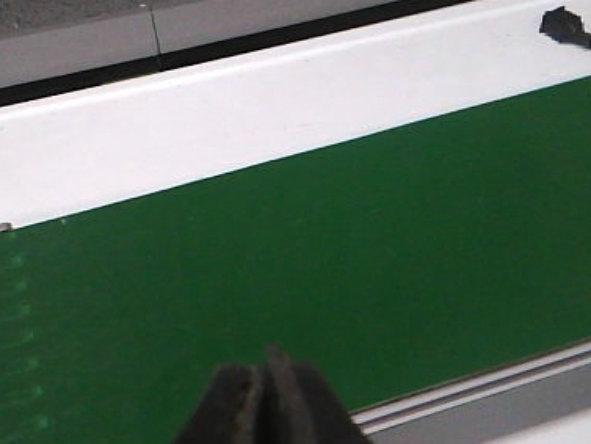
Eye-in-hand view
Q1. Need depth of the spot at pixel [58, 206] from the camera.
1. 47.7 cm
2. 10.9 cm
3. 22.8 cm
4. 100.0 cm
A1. 1. 47.7 cm

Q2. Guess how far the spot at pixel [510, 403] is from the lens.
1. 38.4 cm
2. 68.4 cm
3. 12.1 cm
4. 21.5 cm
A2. 1. 38.4 cm

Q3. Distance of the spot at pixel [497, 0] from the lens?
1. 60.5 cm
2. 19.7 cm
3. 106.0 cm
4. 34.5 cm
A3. 1. 60.5 cm

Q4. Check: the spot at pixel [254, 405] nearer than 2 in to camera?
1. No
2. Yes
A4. 1. No

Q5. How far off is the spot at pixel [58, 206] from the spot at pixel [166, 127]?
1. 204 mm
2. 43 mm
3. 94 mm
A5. 3. 94 mm

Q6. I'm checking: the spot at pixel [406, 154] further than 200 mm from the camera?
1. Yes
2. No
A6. 1. Yes

